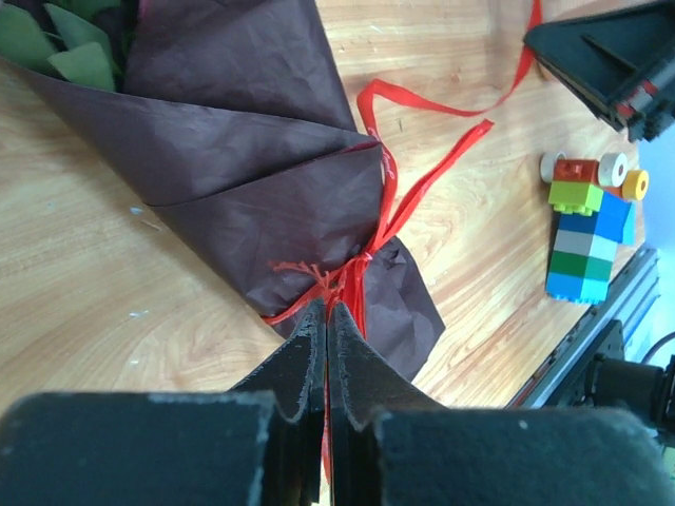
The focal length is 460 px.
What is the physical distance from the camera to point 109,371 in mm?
168

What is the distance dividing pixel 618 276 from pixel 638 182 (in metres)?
0.227

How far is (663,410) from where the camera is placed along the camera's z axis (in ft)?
1.384

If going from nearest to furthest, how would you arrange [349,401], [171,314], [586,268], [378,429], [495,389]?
1. [378,429]
2. [349,401]
3. [171,314]
4. [495,389]
5. [586,268]

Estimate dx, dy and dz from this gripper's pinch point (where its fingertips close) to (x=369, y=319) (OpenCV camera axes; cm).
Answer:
(1.8, 1.2, 5.9)

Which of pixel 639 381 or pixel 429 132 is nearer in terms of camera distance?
pixel 429 132

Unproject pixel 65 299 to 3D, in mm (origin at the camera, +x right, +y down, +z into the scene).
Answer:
(-95, 16, 157)

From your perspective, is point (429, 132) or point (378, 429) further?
point (429, 132)

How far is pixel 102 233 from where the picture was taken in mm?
165

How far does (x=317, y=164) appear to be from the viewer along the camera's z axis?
164 millimetres

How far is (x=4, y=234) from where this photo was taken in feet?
0.476

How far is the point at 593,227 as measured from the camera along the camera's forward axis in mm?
393

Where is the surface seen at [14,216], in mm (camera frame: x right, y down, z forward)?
(-106, -12, 147)

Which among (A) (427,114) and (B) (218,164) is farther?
(A) (427,114)

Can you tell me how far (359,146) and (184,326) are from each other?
0.101 meters

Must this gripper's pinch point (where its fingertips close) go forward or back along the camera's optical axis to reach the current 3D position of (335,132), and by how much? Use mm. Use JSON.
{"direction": "forward", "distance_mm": 21}

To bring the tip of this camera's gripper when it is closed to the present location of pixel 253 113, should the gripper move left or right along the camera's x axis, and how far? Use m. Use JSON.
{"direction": "left", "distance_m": 0.025}

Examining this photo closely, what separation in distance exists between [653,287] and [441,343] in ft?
1.770

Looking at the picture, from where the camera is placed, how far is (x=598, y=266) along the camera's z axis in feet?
1.342

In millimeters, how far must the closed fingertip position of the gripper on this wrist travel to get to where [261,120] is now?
67

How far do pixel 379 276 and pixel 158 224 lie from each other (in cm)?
9.8

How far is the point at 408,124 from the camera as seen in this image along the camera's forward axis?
0.282 m

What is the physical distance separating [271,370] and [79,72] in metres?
0.102

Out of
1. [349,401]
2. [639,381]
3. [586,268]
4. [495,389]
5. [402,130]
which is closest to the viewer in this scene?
[349,401]

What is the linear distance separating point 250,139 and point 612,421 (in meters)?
0.140

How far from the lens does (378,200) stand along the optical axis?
19.0 centimetres

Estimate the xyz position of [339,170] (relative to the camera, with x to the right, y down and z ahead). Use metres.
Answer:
(0.000, -0.031, 0.169)
